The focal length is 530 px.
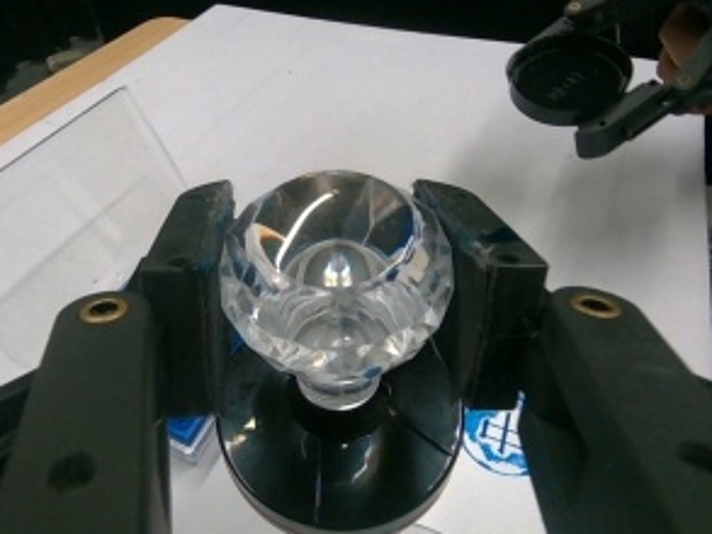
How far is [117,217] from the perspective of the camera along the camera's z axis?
0.283 metres

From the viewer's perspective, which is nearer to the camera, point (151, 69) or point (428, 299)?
point (428, 299)

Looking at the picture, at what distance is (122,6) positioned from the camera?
4.197 ft

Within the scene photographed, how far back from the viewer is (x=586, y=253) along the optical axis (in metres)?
0.322

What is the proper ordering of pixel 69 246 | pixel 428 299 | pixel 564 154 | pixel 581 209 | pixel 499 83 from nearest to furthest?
pixel 428 299
pixel 69 246
pixel 581 209
pixel 564 154
pixel 499 83

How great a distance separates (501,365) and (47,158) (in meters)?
0.236

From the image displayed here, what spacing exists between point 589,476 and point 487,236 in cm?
3.9

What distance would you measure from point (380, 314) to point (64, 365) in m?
0.045

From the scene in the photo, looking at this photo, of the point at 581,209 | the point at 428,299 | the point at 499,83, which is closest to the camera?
the point at 428,299

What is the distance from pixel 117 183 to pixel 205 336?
23.0cm

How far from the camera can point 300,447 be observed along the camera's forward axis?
0.330ft

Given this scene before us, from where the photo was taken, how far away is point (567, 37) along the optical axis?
0.284 m

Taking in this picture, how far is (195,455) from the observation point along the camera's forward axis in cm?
21.7

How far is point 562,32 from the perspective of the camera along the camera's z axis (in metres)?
0.288

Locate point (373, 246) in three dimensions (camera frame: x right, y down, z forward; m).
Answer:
(0.003, -0.003, 0.088)

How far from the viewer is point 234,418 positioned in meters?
0.103

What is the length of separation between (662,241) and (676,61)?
4.04 inches

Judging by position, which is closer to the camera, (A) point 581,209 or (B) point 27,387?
(B) point 27,387

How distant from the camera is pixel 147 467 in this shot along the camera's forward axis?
0.051 metres

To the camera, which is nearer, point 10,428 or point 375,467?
point 10,428

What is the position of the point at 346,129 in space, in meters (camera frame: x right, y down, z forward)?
(-0.008, -0.108, 0.415)

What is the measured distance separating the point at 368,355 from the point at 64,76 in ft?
1.880

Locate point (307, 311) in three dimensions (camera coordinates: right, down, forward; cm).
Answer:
(-0.8, 0.7, 8.1)
